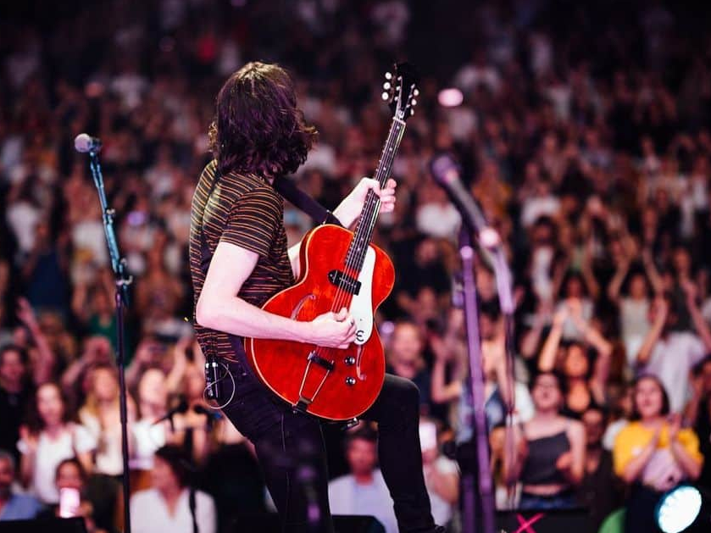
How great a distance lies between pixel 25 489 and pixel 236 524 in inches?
103

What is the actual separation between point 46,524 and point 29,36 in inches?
419

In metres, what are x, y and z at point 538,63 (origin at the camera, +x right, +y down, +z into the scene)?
(2.11, -2.35, 12.98)

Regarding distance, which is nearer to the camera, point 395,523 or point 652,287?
point 395,523

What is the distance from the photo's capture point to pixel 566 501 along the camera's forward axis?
6049 mm

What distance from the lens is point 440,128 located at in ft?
37.2

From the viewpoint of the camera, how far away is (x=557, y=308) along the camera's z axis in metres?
8.72

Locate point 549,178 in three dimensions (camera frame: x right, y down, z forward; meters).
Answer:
(1.82, -0.83, 10.56)

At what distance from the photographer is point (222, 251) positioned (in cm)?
334

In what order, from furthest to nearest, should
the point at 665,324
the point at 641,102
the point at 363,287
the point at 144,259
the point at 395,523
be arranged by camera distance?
the point at 641,102
the point at 144,259
the point at 665,324
the point at 395,523
the point at 363,287

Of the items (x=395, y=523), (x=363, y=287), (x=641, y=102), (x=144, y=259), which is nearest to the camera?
(x=363, y=287)

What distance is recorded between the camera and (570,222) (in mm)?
9878

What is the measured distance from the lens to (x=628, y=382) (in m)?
8.02

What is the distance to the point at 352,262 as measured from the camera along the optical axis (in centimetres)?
359

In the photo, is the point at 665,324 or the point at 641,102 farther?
the point at 641,102

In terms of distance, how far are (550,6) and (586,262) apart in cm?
578

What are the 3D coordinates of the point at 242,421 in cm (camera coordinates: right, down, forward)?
(-35, 49, 350)

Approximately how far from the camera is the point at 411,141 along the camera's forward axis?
11.3m

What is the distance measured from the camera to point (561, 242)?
9.55 metres

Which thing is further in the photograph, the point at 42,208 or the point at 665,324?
the point at 42,208

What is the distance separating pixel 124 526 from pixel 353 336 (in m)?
1.33

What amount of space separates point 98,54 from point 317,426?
37.2 feet

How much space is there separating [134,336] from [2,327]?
44.7 inches
